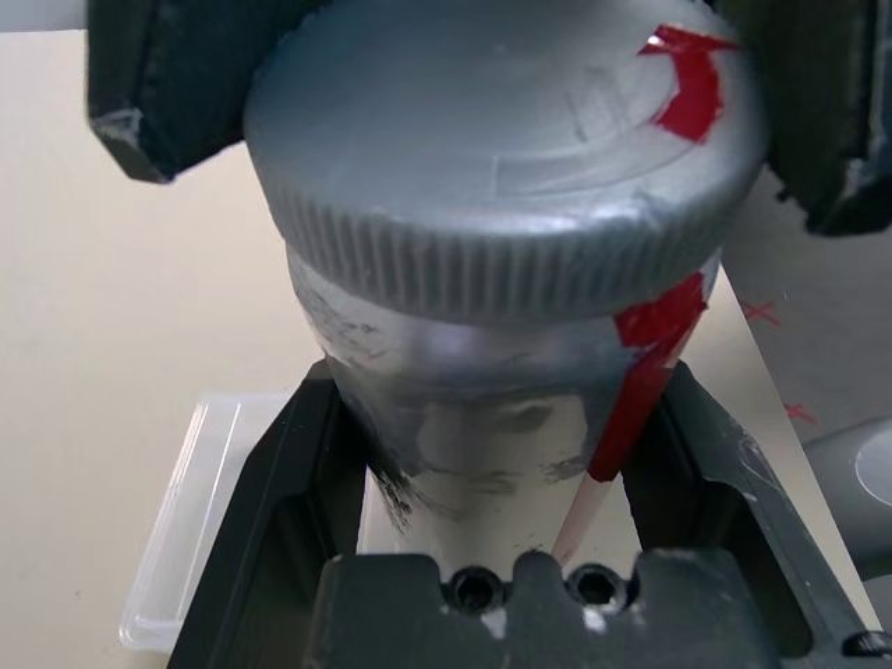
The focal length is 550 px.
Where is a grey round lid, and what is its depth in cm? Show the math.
Pixel: (468, 159)
Edges: (252, 160), (761, 160)
Size in the image = 761 - 252 = 509 px
Real size ≈ 5.3 cm
Depth = focal length × real size / size in the image = 550 × 5.3 / 509 = 5.7 cm
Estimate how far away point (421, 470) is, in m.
0.09
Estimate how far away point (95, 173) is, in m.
0.38
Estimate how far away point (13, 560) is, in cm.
21.2
